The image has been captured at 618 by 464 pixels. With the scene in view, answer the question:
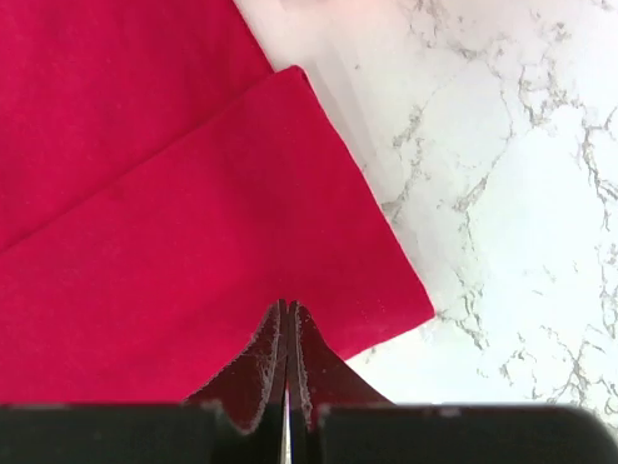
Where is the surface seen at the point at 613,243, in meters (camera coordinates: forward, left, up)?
(0.187, -0.115, -0.004)

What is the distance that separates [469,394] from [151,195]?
142mm

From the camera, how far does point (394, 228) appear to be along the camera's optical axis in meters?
0.181

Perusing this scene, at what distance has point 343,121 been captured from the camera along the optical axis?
178 millimetres

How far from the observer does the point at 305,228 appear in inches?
6.98

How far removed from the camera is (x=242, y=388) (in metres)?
0.084

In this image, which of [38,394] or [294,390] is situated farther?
[38,394]

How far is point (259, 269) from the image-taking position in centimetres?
17.8

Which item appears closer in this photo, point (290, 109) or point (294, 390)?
point (294, 390)

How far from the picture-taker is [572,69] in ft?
0.592

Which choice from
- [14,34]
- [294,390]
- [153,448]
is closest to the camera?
[153,448]

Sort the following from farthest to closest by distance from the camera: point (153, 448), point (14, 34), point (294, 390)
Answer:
point (14, 34)
point (294, 390)
point (153, 448)

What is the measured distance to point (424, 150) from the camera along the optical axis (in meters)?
0.180

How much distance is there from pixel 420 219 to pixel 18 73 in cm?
15.3

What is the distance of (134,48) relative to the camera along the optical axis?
171mm

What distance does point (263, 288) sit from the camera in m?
0.179

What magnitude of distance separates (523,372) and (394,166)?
0.094 m

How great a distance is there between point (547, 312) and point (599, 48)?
0.322 ft

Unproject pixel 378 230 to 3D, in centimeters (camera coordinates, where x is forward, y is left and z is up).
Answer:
(17.5, -2.5, 0.0)

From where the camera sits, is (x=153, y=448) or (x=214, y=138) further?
(x=214, y=138)

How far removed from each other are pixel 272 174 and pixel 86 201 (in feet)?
0.221

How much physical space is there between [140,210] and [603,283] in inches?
6.92

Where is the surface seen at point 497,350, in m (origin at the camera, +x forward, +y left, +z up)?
(0.188, -0.073, -0.046)
